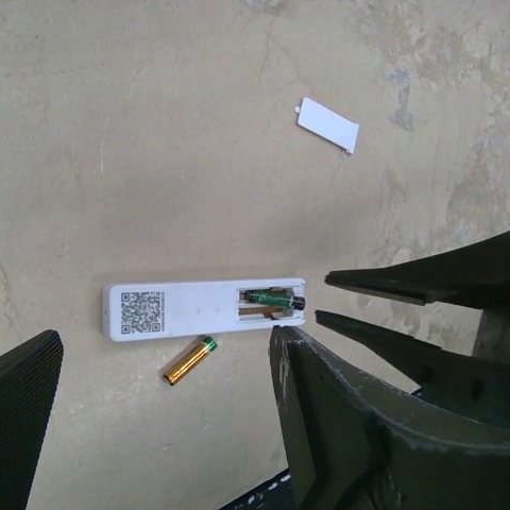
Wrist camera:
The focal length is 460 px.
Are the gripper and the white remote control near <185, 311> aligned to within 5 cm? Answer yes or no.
no
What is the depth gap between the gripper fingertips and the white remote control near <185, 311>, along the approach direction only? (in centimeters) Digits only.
9.2
